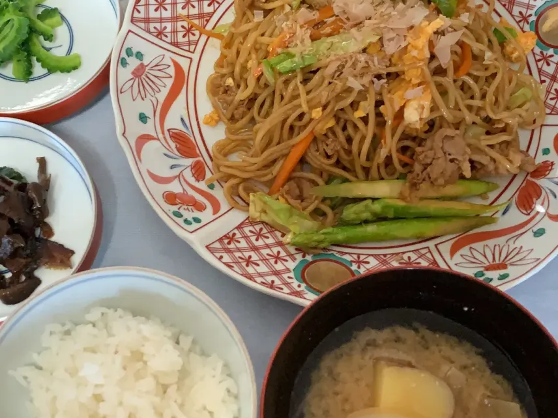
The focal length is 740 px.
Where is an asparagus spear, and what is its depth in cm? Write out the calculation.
Position in the image: (384, 231)
Edges: (286, 241), (495, 221)
Apparent size = sqrt((495 - 286)**2 + (241 - 221)**2) = 210 px
Actual size ~ 10.2 cm
Distance from the camera = focal length * actual size / apparent size = 740 * 10.2 / 210 = 35.9 cm
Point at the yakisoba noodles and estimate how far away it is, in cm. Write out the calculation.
Position in the image: (364, 81)
Edges: (209, 81), (540, 86)
Apparent size = sqrt((540 - 209)**2 + (86 - 81)**2) = 331 px
Actual size ~ 17.3 cm
Distance from the camera = focal length * actual size / apparent size = 740 * 17.3 / 331 = 38.7 cm
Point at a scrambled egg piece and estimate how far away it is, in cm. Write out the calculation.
Position in the image: (418, 48)
Edges: (406, 89), (439, 15)
Apparent size = sqrt((439 - 406)**2 + (89 - 15)**2) = 81 px
Actual size ~ 4.0 cm
Distance from the camera = focal length * actual size / apparent size = 740 * 4.0 / 81 = 36.5 cm
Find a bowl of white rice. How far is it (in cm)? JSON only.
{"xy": [111, 413], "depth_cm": 29.6}
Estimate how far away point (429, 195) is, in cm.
37.0
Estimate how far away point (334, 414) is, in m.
0.29
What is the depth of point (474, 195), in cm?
37.8
